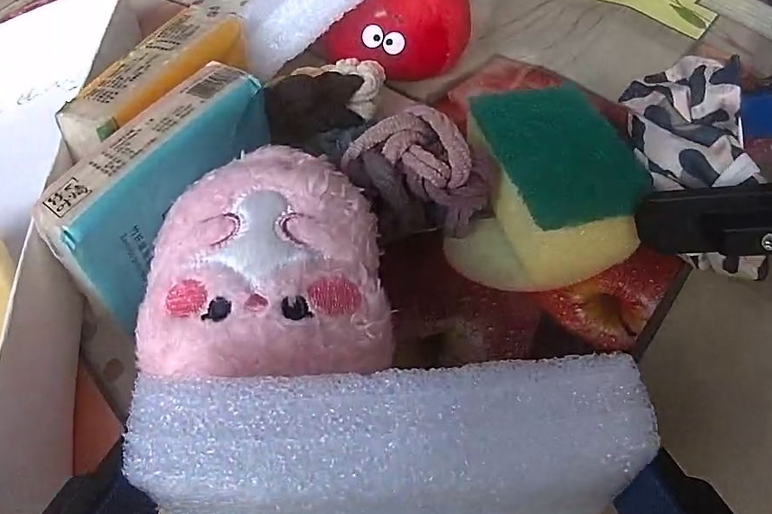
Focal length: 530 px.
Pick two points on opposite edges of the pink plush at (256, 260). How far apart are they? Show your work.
True size: about 5.3 cm
Opposite edges: (152, 263), (377, 258)
Size in the image = sqrt((377 - 152)^2 + (263 - 258)^2) = 225 px
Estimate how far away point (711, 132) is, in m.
0.13
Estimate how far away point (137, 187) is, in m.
0.12
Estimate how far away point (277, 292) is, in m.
0.11
